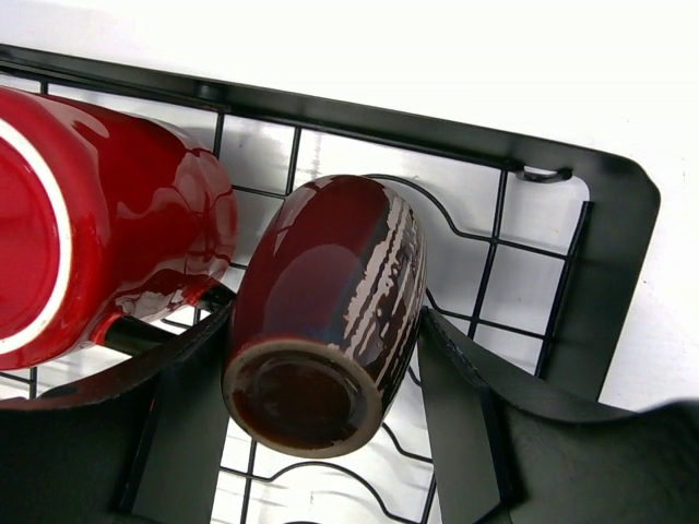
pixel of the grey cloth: Not in frame
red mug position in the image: [98, 218]
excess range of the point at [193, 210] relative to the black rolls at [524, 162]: Not found
